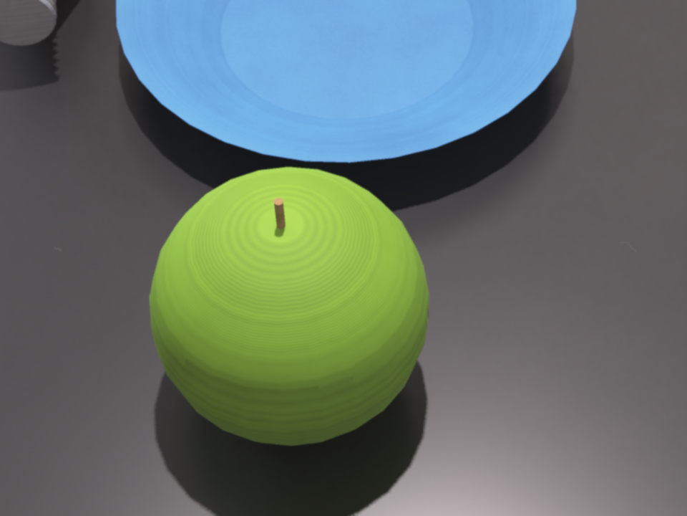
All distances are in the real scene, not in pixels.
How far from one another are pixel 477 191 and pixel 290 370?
135mm

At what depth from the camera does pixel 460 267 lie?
0.49 metres

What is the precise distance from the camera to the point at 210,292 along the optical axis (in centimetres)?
40.2

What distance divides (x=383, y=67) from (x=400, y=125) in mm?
35

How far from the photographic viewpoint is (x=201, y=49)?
0.55 m

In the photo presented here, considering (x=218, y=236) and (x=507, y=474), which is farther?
(x=507, y=474)

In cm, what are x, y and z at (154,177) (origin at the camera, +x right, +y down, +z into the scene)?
(-6.6, -2.8, 51.8)

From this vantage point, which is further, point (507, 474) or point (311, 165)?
point (311, 165)

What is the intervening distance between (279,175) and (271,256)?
3.3cm

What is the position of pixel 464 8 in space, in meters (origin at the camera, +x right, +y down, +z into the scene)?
(0.045, -0.093, 0.558)

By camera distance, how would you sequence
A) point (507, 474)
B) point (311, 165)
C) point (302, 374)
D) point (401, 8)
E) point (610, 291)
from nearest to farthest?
point (302, 374)
point (507, 474)
point (610, 291)
point (311, 165)
point (401, 8)

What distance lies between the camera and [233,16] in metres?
0.56

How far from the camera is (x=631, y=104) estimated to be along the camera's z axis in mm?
531

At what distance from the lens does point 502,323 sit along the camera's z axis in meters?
0.47

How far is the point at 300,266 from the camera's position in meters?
0.40

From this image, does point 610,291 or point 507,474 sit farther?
point 610,291

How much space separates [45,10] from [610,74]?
20.3cm

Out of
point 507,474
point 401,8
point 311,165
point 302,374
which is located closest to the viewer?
point 302,374

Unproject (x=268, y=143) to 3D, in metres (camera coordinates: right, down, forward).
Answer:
(-0.025, -0.038, 0.498)

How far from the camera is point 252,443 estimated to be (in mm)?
452

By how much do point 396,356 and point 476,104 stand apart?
0.13 m

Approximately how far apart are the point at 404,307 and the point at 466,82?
5.59 inches

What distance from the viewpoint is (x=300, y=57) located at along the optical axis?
1.790 feet
